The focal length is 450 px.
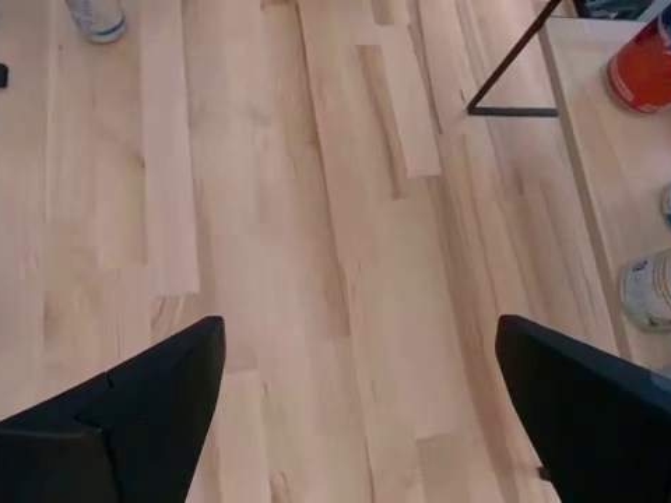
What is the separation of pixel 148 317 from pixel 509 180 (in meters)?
0.42

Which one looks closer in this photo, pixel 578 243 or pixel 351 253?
pixel 351 253

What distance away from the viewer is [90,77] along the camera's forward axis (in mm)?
468

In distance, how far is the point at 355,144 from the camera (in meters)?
0.50

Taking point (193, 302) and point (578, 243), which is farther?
point (578, 243)

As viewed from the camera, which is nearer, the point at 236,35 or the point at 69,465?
the point at 69,465

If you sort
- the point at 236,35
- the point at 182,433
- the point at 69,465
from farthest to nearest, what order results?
the point at 236,35 > the point at 182,433 > the point at 69,465

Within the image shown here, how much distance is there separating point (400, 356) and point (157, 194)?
289 millimetres

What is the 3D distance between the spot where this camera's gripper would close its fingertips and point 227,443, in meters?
0.34

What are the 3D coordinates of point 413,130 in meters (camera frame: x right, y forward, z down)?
(0.089, 0.523, -0.139)

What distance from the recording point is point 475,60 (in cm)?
56.9

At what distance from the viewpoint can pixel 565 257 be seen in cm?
51.2

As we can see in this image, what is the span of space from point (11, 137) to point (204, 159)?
0.19 meters

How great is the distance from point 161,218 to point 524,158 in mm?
415

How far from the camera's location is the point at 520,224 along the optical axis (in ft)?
1.69

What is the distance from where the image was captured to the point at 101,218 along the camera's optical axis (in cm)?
42.9

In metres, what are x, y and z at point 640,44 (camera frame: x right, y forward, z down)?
(0.239, 0.358, -0.162)

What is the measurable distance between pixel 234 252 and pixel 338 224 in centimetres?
11.1

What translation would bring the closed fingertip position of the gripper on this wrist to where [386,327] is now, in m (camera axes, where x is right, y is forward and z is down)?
(0.043, 0.342, 0.056)

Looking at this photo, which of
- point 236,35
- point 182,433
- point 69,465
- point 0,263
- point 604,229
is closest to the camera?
point 69,465

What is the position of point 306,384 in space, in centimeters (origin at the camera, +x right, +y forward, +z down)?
(-2.7, 42.2, 12.5)

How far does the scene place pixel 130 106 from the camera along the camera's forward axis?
46.7 cm

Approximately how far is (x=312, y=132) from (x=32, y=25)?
1.049 feet

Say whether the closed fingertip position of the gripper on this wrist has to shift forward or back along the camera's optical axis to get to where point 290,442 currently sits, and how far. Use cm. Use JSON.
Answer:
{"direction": "forward", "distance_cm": 29.6}

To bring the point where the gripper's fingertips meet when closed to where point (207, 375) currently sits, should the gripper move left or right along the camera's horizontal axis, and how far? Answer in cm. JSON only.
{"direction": "left", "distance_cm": 3.4}

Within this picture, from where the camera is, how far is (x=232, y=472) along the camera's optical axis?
0.39 metres

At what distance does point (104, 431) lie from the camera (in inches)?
2.27
